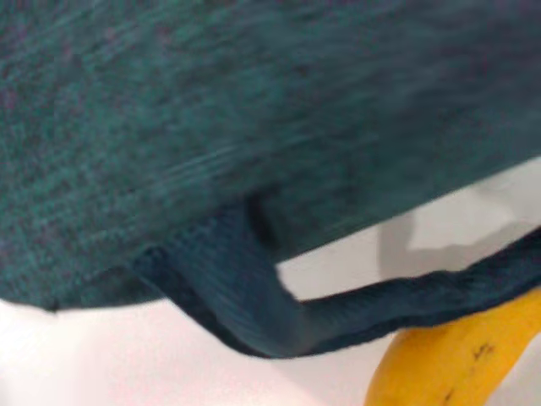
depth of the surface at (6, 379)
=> 240 mm
